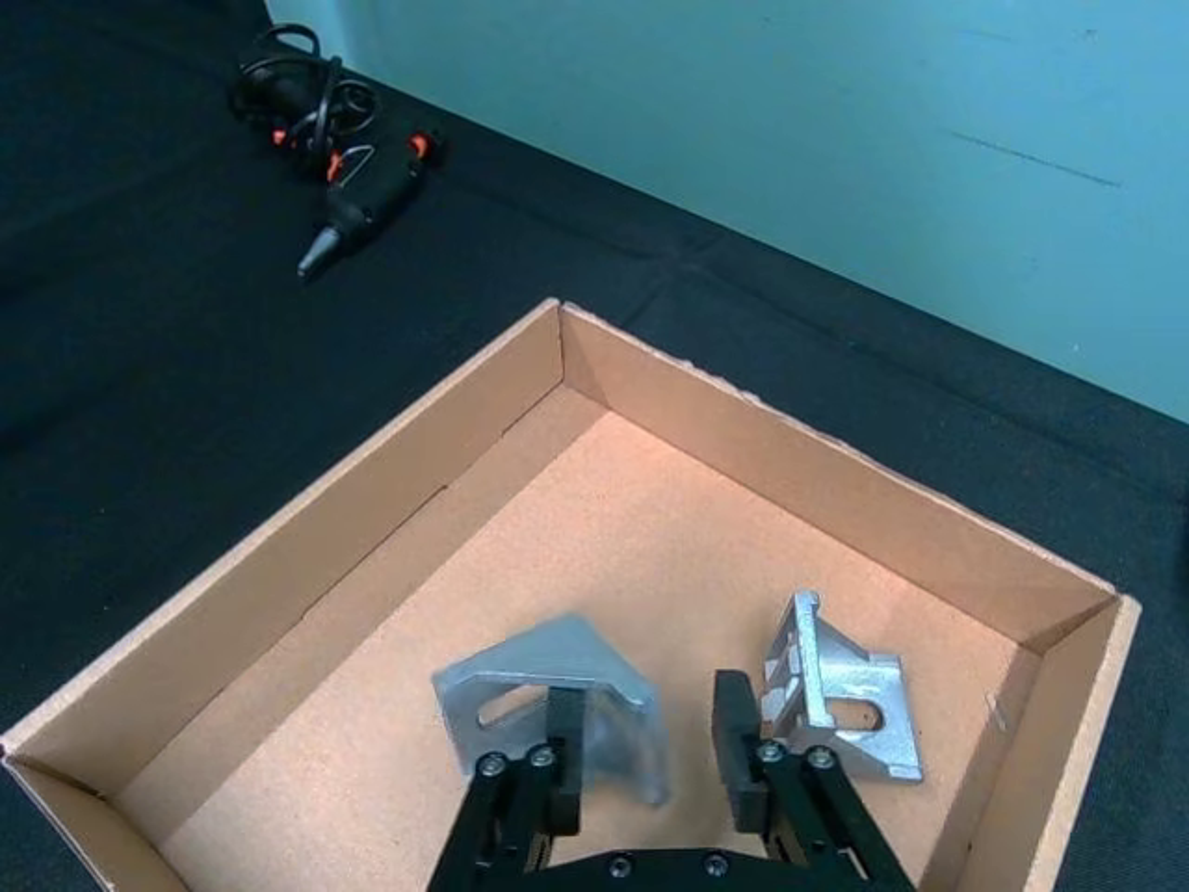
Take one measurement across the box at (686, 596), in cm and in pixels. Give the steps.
Physical size ≈ 25.0 cm
Edge pixels: (175, 596), (1121, 596)
Size in the image = 1121 - 175 = 946 px
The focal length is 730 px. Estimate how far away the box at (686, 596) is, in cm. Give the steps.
Depth = focal length · physical size / size in the image = 730 · 25.0 / 946 = 19.3 cm
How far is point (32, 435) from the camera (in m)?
0.273
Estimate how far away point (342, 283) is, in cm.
33.2
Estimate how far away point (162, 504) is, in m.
0.255
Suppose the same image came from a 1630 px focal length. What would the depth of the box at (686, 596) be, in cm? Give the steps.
Depth = focal length · physical size / size in the image = 1630 · 25.0 / 946 = 43.1 cm
